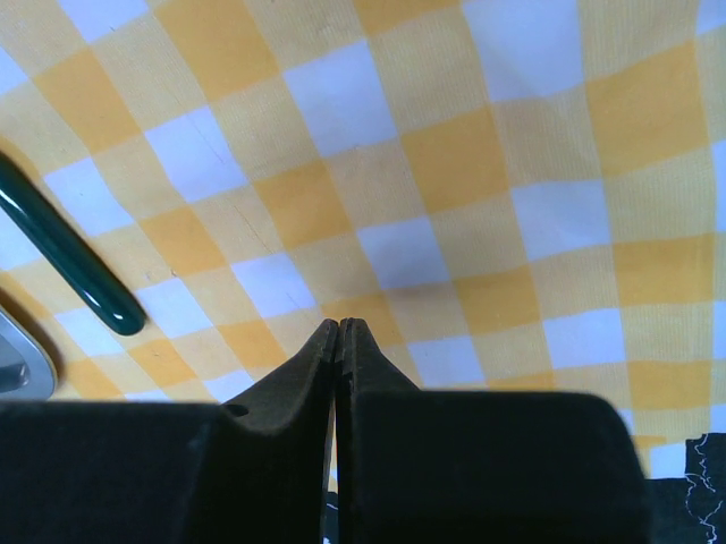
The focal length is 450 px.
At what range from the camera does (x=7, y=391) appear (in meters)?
0.228

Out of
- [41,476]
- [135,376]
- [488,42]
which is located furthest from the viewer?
[135,376]

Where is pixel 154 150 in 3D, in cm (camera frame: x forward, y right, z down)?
(14.0, -6.6, -4.0)

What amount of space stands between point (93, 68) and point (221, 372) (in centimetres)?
12.7

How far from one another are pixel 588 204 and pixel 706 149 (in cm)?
3.0

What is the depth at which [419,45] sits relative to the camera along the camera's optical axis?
111mm

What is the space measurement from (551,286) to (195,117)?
123 mm

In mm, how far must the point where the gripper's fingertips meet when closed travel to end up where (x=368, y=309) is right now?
19

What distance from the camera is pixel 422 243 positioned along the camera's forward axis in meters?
0.144

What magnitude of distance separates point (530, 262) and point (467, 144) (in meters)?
0.044

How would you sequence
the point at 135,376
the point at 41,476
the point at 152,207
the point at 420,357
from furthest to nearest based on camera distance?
1. the point at 135,376
2. the point at 420,357
3. the point at 152,207
4. the point at 41,476

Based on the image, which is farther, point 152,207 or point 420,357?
point 420,357

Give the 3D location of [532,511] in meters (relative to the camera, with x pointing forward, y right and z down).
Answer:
(0.030, 0.011, 0.016)

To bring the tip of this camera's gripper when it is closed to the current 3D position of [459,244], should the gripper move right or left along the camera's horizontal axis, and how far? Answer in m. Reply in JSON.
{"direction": "right", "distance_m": 0.039}

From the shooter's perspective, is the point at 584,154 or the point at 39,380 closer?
the point at 584,154

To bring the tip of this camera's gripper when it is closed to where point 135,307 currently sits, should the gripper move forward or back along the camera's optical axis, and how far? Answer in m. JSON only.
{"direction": "forward", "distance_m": 0.033}

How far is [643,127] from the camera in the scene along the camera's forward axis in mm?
114

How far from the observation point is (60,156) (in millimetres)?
147

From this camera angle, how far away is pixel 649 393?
6.59 inches

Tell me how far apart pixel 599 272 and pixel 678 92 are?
2.16 inches

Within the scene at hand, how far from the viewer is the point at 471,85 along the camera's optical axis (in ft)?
0.375

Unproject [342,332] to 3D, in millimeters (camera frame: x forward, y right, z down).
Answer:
(131, -6, 17)

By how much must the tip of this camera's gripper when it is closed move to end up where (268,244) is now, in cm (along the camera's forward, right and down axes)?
(0.5, -2.5, -2.8)

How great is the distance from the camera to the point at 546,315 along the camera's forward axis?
15.4 centimetres

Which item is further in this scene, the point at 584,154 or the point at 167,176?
the point at 167,176

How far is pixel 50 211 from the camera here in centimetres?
16.0

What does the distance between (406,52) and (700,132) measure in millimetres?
77
